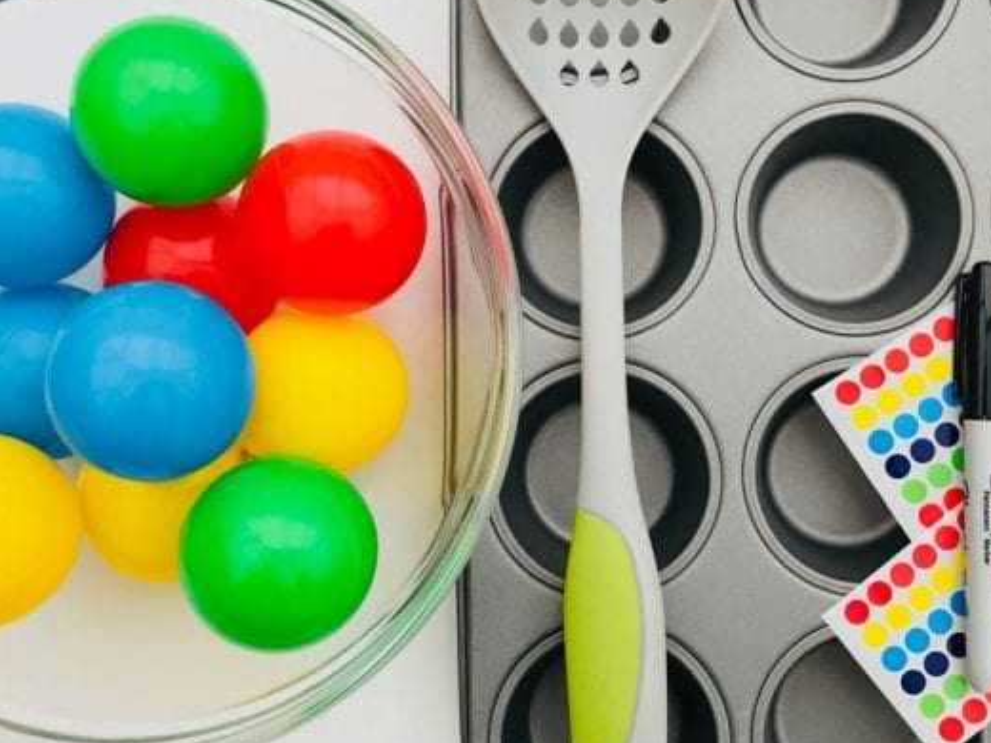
A grasp on the red plastic ball located at <332, 221> requires a jaw opening of about 5.9 centimetres.
A grasp on the green plastic ball located at <279, 553> requires a jaw opening of about 6.0 centimetres.
The camera is separated from the yellow plastic ball located at <143, 517> by 52.4 centimetres.
The yellow plastic ball located at <143, 517> has a width of 5.5 centimetres.
Width-wise, the plastic ball located at <149, 381> comes in at 6.0 centimetres.
